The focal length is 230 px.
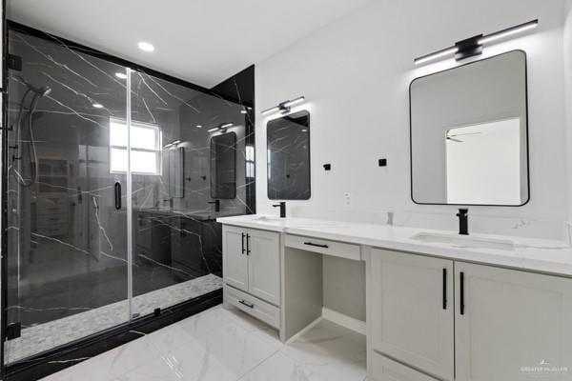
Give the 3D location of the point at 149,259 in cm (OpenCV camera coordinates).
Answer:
(-145, 73, 248)

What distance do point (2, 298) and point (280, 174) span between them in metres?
2.19

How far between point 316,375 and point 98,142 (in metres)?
2.62

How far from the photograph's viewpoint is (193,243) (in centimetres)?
281

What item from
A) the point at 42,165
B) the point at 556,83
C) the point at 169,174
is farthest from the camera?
the point at 169,174

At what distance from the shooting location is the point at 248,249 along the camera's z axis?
2.02 metres

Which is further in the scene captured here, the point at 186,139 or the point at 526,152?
the point at 186,139

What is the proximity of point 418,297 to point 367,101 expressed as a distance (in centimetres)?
143

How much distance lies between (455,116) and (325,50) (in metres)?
1.25

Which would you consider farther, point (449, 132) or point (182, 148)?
point (182, 148)

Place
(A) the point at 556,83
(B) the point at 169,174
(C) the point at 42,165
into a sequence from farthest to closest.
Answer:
(B) the point at 169,174 > (C) the point at 42,165 > (A) the point at 556,83

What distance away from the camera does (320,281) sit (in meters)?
2.12

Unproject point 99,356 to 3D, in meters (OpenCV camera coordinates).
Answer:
(-1.34, 1.19, 1.68)

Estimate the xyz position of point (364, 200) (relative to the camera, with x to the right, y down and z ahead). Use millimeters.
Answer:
(635, 81, 1889)

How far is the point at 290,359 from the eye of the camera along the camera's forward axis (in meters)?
1.60

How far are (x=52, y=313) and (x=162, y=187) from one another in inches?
55.3

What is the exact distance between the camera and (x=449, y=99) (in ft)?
5.01

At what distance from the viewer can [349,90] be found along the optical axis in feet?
6.48

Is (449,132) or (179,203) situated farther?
(179,203)

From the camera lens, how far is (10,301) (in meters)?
1.85

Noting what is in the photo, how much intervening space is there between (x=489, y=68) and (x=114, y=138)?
2.97m

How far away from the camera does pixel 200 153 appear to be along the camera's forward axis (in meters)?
2.86

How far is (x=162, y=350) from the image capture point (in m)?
1.72
